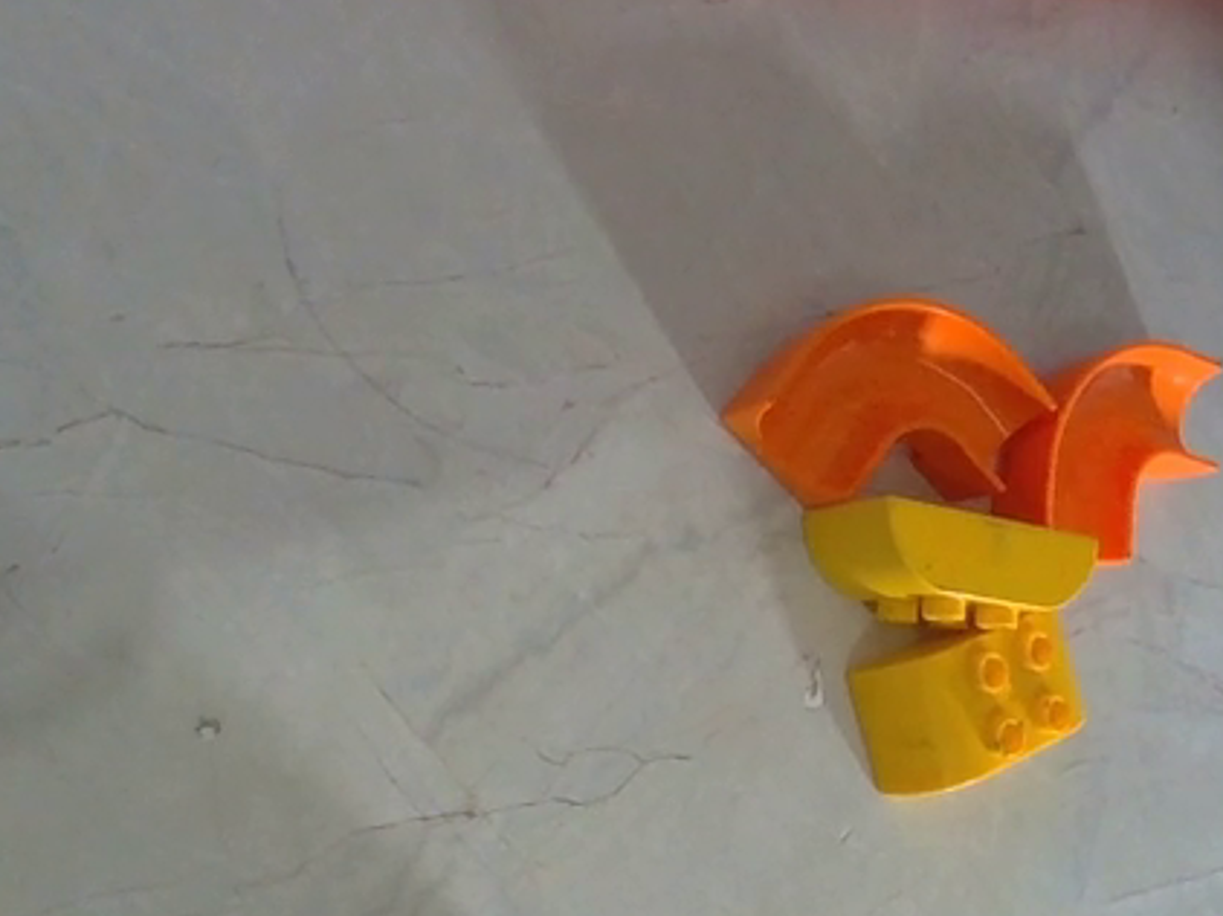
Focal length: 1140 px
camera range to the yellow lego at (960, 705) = 0.264 meters
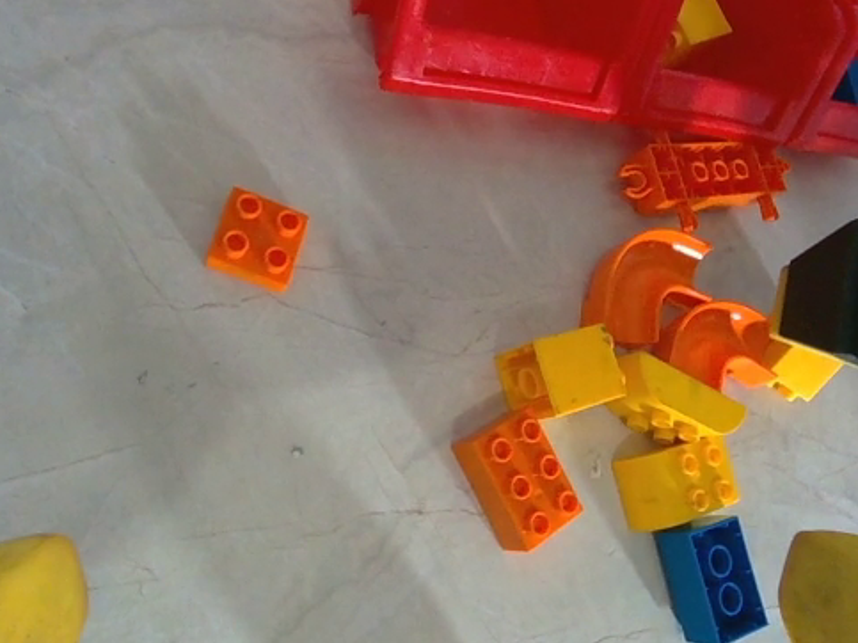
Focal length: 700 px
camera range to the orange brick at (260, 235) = 0.263 meters
